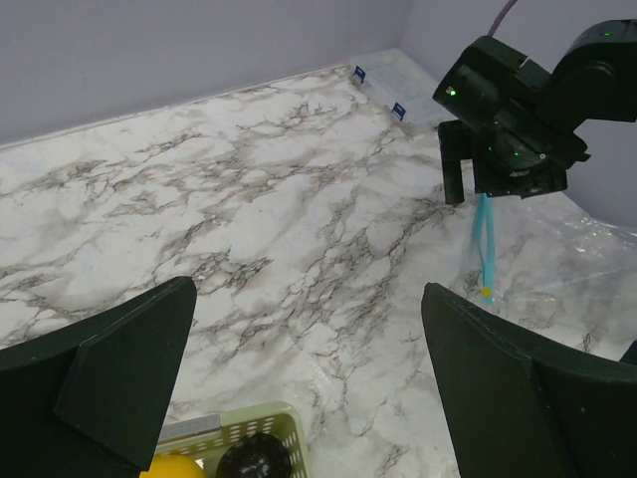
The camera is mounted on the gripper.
Check: the spot at 547,39 nearer than 100 cm to camera? Reply YES or NO.
=> YES
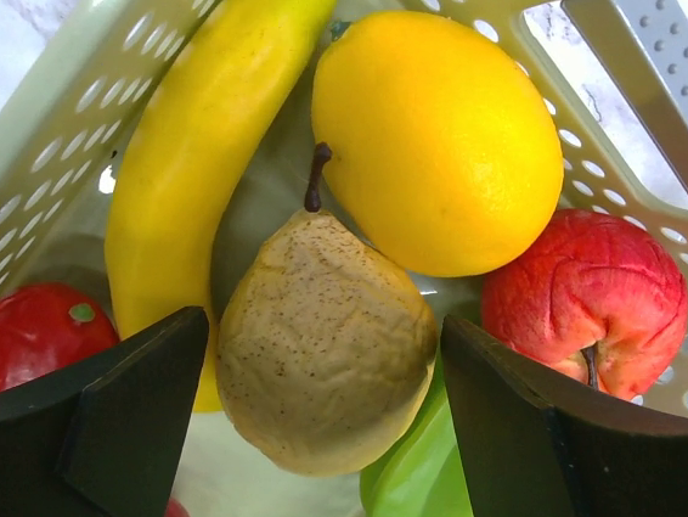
Check: the spot at 677,162 nearer than 6.7 cm to camera? Reply YES or NO.
=> NO
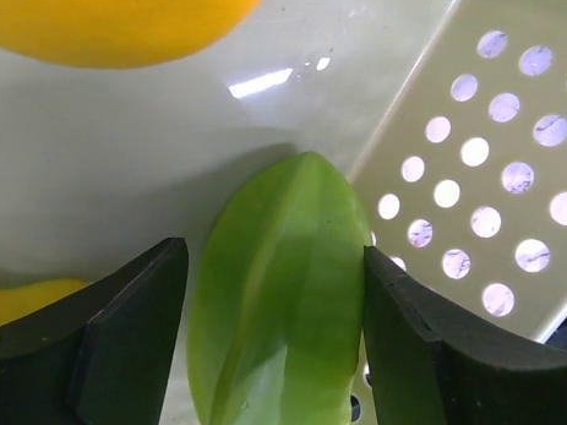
Check: the spot at 472,273 nearer than 6 cm to camera? Reply YES or NO.
=> NO
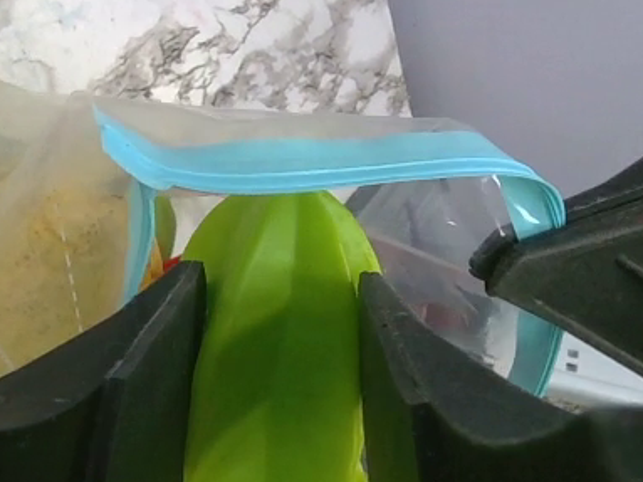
Check: the spot at 423,380 nearer than 20 cm to camera? Reply YES or NO.
=> YES
